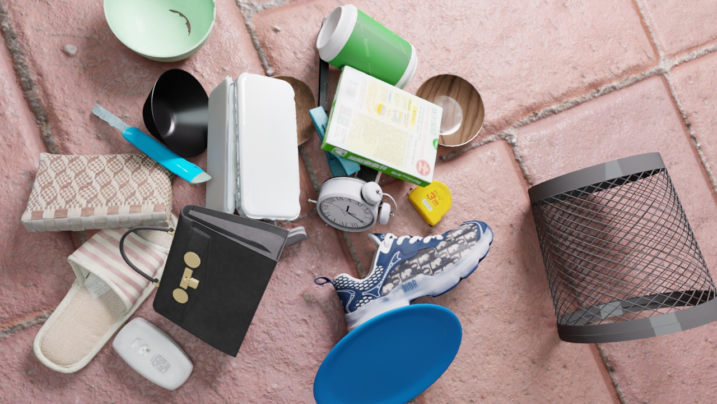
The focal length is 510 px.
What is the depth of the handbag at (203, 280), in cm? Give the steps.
Opposite edges: (123, 235), (262, 297)
True size ~ 20.1 cm
Apparent size = sqrt((262 - 123)**2 + (297 - 235)**2) = 152 px
Distance from the camera = focal length * true size / apparent size = 510 * 20.1 / 152 = 67.4 cm
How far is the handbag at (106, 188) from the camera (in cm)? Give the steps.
Opposite edges: (29, 195), (172, 194)
True size ~ 19.8 cm
Apparent size = sqrt((172 - 29)**2 + (195 - 194)**2) = 143 px
Distance from the camera = focal length * true size / apparent size = 510 * 19.8 / 143 = 70.6 cm
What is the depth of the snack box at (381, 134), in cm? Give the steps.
Opposite edges: (331, 104), (438, 144)
True size ~ 16.6 cm
Apparent size = sqrt((438 - 331)**2 + (144 - 104)**2) = 114 px
Distance from the camera = focal length * true size / apparent size = 510 * 16.6 / 114 = 74.3 cm
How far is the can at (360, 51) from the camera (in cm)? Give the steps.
Opposite edges: (322, 24), (413, 76)
True size ~ 15.7 cm
Apparent size = sqrt((413 - 322)**2 + (76 - 24)**2) = 105 px
Distance from the camera = focal length * true size / apparent size = 510 * 15.7 / 105 = 76.3 cm
